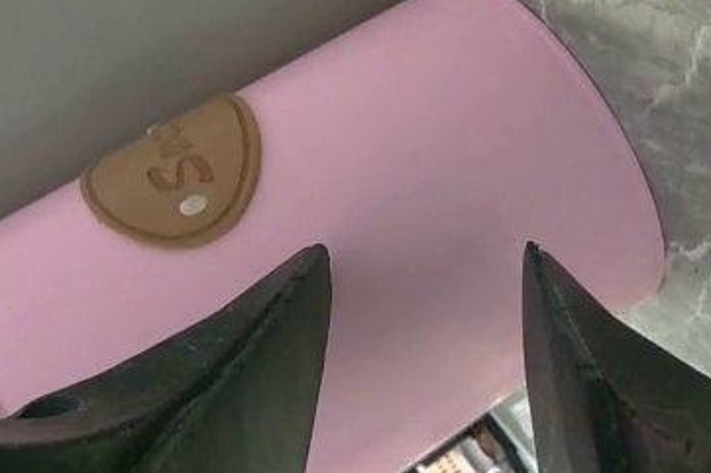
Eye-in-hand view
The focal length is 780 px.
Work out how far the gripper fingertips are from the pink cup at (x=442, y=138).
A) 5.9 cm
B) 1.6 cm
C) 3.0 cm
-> C
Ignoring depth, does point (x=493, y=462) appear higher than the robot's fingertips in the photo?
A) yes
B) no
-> B
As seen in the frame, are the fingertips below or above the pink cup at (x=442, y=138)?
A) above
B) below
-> B
